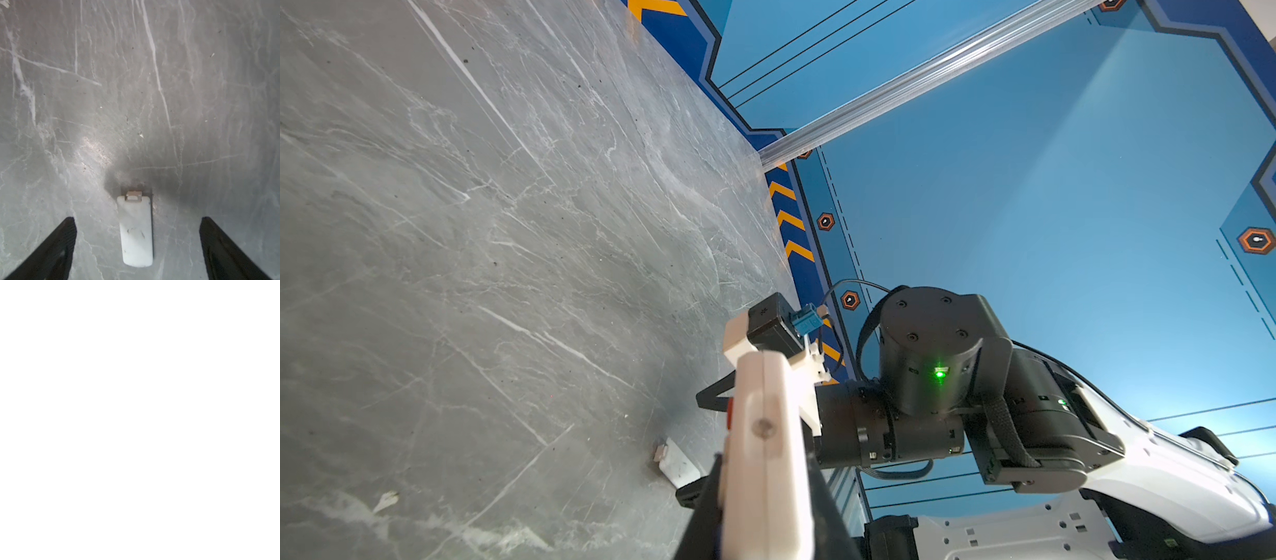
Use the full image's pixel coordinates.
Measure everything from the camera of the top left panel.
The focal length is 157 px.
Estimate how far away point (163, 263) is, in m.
0.13
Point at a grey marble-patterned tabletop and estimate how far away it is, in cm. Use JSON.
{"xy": [93, 147], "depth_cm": 12.3}
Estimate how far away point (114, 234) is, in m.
0.13
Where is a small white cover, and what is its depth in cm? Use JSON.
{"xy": [136, 237], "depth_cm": 12.2}
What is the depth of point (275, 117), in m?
0.10
